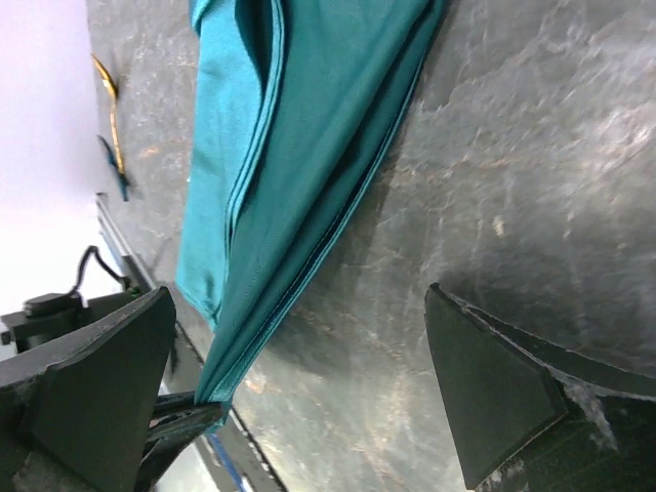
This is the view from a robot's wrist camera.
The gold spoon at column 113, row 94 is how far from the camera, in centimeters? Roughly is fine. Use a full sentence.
The range from the camera to the gold spoon at column 113, row 94 is 49 cm.
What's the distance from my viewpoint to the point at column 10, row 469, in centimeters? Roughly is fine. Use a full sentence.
As far as I can tell, the point at column 10, row 469 is 6 cm from the camera.
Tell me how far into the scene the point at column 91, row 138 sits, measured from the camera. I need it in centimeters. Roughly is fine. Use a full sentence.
Seen from the camera, the point at column 91, row 138 lies at a depth of 68 cm.
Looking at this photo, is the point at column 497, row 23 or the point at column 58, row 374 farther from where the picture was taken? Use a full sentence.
Between the point at column 497, row 23 and the point at column 58, row 374, the object deeper in the scene is the point at column 497, row 23.
